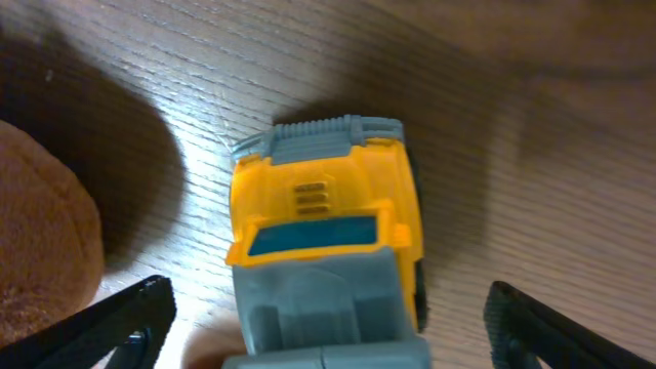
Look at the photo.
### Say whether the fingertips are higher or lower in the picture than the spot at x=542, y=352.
Higher.

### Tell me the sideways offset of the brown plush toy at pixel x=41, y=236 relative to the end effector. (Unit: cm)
Left by 8.8 cm.

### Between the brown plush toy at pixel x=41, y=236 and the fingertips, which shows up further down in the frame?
The fingertips.

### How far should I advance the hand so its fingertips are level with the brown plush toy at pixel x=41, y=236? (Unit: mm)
14 mm.

